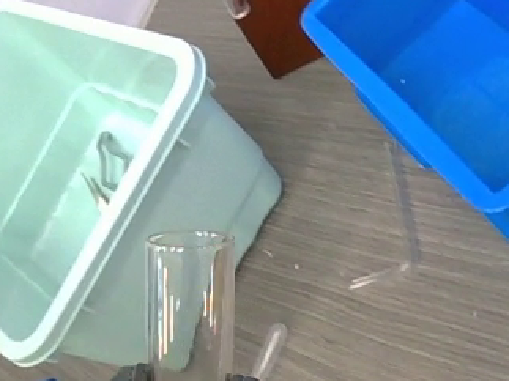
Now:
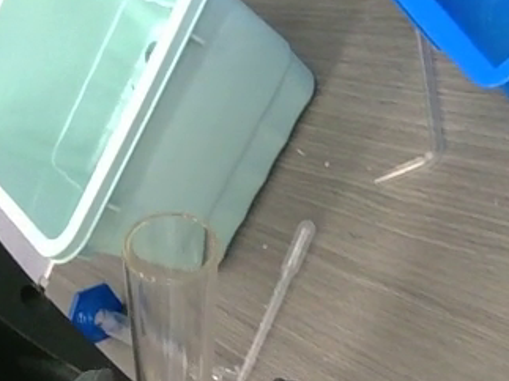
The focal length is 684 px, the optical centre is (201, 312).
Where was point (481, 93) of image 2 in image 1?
[454, 208]
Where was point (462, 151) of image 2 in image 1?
[438, 263]
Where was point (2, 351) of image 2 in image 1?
moved
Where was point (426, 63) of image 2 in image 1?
[396, 175]
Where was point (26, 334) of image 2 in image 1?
moved
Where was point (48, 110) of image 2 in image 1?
out of view
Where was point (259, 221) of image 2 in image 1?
hidden
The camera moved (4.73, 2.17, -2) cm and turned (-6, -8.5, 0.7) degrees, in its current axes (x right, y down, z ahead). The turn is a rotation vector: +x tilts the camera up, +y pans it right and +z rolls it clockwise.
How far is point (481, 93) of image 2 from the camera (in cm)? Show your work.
In image 1: (454, 208)
Lens distortion: small
Corrected for the turn = (454, 208) rotated by (6, 8.5, -0.7) degrees = (583, 119)
Disparity in x = 583 − 481 = 102 px
Pixels from centre = 583 − 201 = 382 px
Depth = (focal length × move right − pixels from centre × move ahead) ÷ disparity = (684 × 4.73 − 382 × (-2)) ÷ 102 = (3235.32 − (-764)) ÷ 102 = 3999.32 ÷ 102 = 39.2 cm
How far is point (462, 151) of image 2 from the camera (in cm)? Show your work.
In image 1: (438, 263)
Lens distortion: small
Corrected for the turn = (438, 263) rotated by (6, 8.5, -0.7) degrees = (562, 180)
Disparity in x = 562 − 462 = 100 px
Pixels from centre = 562 − 201 = 361 px
Depth = (focal length × move right − pixels from centre × move ahead) ÷ disparity = (684 × 4.73 − 361 × (-2)) ÷ 100 = (3235.32 − (-722)) ÷ 100 = 3957.32 ÷ 100 = 39.6 cm
